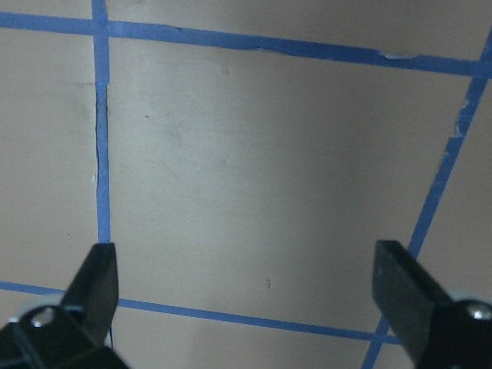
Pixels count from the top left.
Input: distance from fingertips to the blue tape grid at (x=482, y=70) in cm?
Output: 20.4 centimetres
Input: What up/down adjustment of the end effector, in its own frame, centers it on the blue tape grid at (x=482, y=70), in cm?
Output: up by 6.3 centimetres
